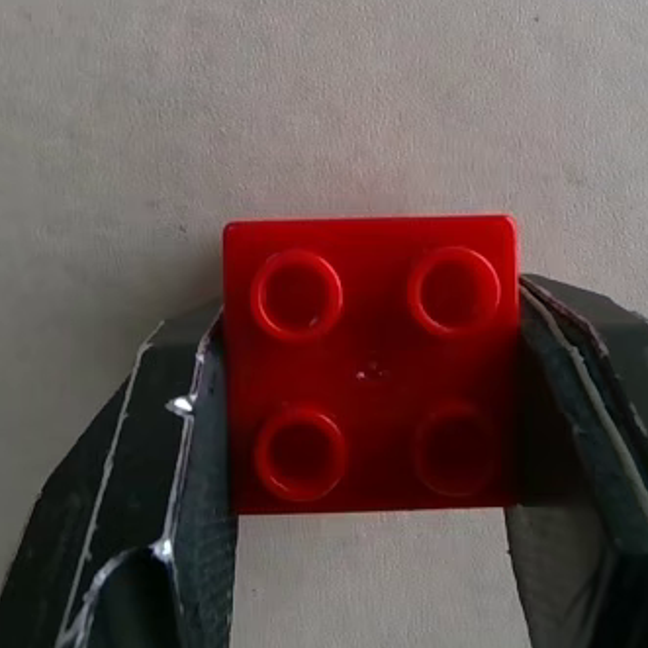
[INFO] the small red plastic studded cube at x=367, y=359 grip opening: 3 cm
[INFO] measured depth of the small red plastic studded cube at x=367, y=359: 8 cm
